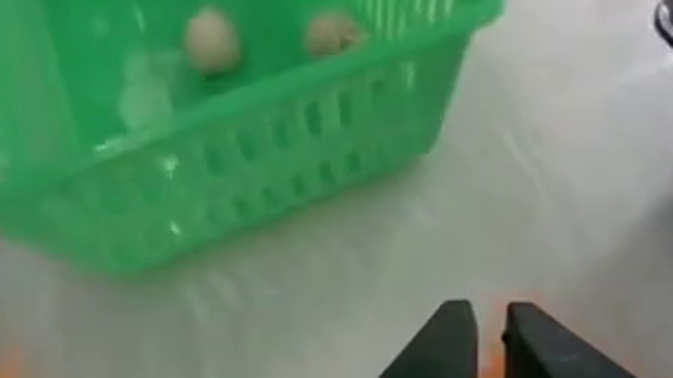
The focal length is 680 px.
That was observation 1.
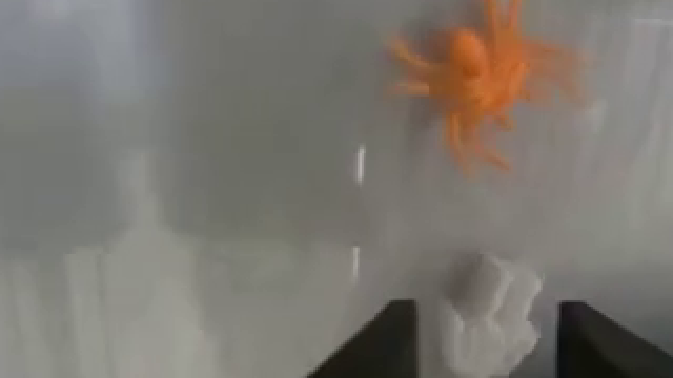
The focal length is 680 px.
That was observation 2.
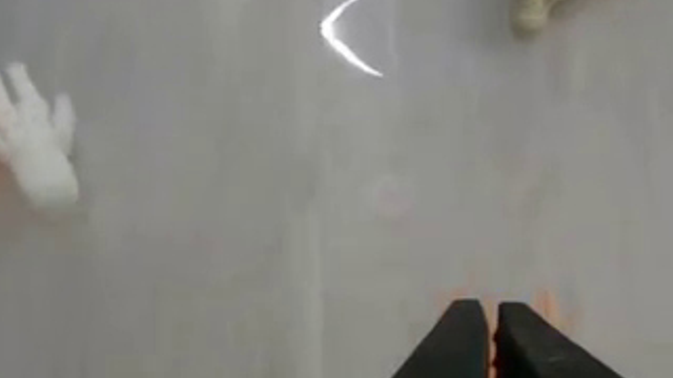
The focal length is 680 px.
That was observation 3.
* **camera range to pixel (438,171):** 0.154 m
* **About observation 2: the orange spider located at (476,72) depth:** 0.114 m
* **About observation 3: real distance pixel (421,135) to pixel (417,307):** 0.041 m
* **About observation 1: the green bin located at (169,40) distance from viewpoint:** 0.214 m
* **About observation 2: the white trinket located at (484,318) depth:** 0.131 m
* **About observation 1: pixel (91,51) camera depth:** 0.216 m
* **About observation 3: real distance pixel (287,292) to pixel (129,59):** 0.074 m
